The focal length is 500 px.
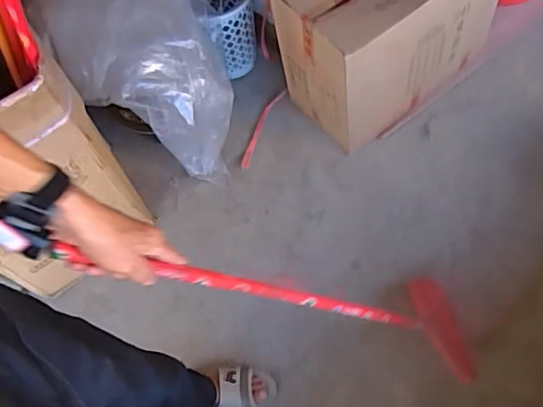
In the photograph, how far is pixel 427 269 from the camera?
1.316 m

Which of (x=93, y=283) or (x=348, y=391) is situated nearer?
(x=348, y=391)

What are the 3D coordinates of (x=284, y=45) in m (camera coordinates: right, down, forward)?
(0.048, -0.418, 1.457)

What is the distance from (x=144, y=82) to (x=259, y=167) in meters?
0.442

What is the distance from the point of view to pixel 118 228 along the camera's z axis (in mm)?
528

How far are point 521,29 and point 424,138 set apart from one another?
0.578m

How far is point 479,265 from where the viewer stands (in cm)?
130.2

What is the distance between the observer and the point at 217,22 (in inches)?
59.00

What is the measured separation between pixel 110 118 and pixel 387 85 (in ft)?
2.516

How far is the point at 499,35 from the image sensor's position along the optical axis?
5.581ft

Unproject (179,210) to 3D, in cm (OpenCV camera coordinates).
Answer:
(-26.1, 3.1, 154.5)

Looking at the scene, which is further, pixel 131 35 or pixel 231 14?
pixel 231 14

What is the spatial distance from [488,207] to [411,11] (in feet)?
1.821

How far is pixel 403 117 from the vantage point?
1536mm

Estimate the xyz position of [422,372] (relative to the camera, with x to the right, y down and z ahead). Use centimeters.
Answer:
(37.4, 41.8, 114.3)

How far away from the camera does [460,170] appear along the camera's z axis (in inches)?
56.69

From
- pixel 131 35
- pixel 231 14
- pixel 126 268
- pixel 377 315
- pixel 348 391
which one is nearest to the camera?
pixel 126 268

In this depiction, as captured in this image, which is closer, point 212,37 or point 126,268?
point 126,268

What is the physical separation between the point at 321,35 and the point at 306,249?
0.557 m

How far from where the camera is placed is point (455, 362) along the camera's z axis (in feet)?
3.688

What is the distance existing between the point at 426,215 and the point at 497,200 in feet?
0.670

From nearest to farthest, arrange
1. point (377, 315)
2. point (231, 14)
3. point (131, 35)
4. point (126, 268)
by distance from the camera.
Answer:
point (126, 268) < point (377, 315) < point (131, 35) < point (231, 14)

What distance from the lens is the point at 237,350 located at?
49.26 inches
